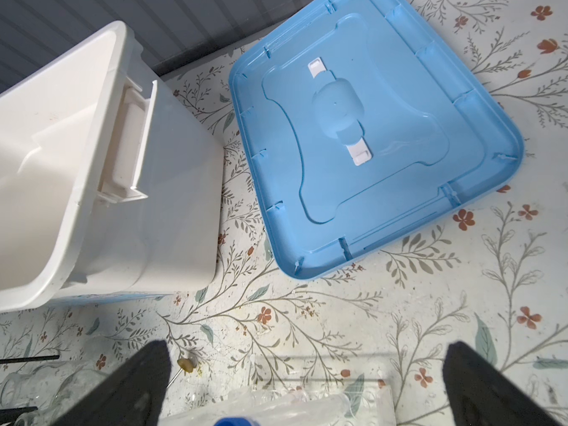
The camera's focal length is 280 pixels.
Q1. Who is nearer to the camera, the spot at <454, 284> or the spot at <356, 295>?
A1. The spot at <454, 284>

Q2. Of the spot at <513, 2> and the spot at <76, 242>, which sits deeper in the scene?
A2. The spot at <513, 2>

Q3. Give the depth of the spot at <566, 53> relative to the camera.
A3. Around 22.7 centimeters

Q4. Who's closer to the camera, the spot at <318, 389> or the spot at <12, 124>?
A4. The spot at <318, 389>

Q5. how far is it the spot at <566, 53> to the spot at <356, 295>
A5. Around 27.9 centimeters

Q6. The spot at <12, 124> is how far from the spot at <76, 242>?
A6. Around 31.7 centimeters

